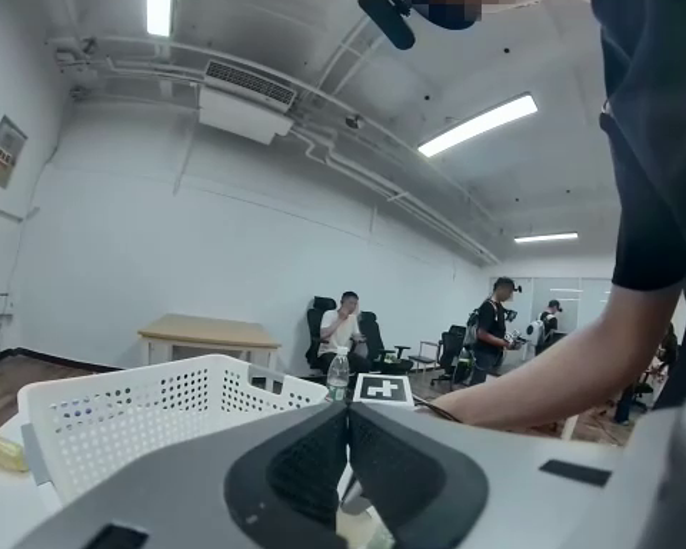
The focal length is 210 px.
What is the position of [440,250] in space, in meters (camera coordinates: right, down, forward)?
(2.033, -0.518, 4.297)

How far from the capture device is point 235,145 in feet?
7.625

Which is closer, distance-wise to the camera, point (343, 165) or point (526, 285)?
point (343, 165)

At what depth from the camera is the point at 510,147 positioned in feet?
8.121

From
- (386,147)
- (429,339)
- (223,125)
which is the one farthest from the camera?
(429,339)

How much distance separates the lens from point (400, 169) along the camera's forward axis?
346.0 centimetres

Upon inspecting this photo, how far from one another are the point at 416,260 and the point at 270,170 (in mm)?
2804

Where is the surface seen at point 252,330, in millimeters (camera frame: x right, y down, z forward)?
(-850, 517, 1877)

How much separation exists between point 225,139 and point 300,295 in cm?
216.7

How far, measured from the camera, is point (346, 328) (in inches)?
97.84

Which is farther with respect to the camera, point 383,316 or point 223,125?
point 383,316

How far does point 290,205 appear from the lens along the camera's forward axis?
2676mm

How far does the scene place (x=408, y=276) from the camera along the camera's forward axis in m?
3.708

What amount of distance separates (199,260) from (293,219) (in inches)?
48.07

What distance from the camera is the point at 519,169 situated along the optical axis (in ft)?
9.160

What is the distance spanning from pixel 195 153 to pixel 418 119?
9.211 feet

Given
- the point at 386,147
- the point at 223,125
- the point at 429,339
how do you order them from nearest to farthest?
1. the point at 223,125
2. the point at 386,147
3. the point at 429,339

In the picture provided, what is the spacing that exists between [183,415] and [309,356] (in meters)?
2.156

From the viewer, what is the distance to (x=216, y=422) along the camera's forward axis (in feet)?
1.131

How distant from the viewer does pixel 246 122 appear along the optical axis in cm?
197.8

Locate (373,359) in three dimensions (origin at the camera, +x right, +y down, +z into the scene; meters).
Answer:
(0.427, 1.166, 2.801)

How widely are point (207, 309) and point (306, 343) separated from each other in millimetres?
1266

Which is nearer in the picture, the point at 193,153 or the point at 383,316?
the point at 193,153
